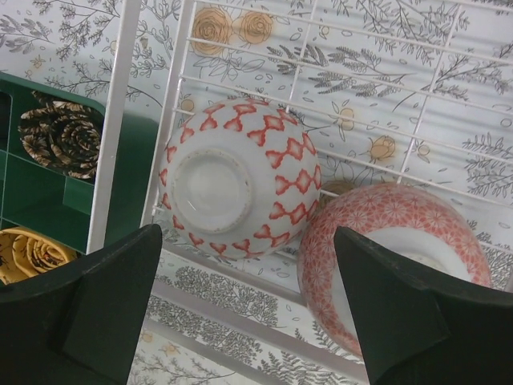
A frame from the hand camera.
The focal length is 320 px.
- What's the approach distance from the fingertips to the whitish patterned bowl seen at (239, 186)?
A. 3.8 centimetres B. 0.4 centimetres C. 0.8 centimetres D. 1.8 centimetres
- A. 3.8 centimetres
